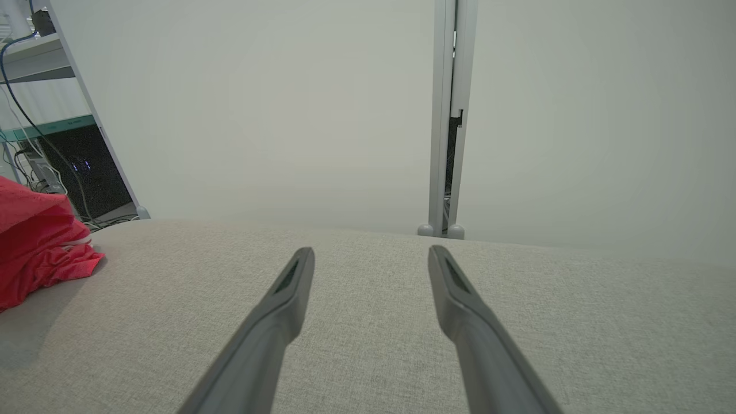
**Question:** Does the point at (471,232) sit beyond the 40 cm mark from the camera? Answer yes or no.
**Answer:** yes

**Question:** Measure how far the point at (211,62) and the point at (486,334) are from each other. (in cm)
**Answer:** roughly 81.0 cm

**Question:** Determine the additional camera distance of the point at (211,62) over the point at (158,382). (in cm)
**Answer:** roughly 42.8 cm

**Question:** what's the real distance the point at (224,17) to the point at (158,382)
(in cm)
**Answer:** roughly 69.9 cm

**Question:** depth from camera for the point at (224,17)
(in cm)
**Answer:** roughly 59.3 cm

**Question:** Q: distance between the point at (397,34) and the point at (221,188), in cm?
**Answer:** roughly 61.9 cm

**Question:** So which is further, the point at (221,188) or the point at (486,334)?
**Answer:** the point at (221,188)

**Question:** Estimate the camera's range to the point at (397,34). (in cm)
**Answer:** roughly 52.5 cm

